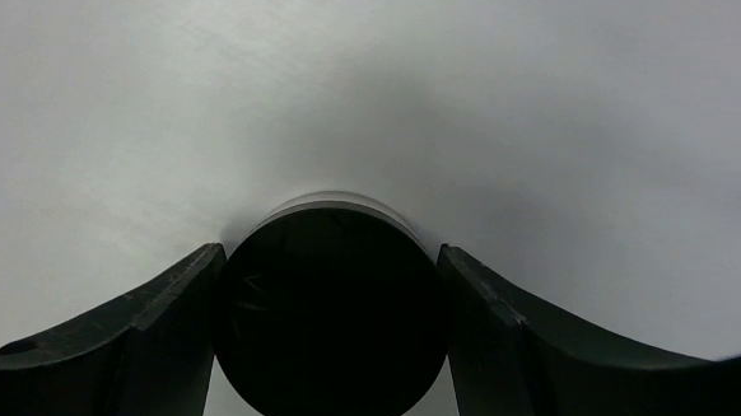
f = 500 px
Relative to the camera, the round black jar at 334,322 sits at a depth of 0.12 metres.
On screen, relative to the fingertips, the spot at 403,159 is higher.
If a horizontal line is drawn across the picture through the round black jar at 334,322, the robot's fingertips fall above it.
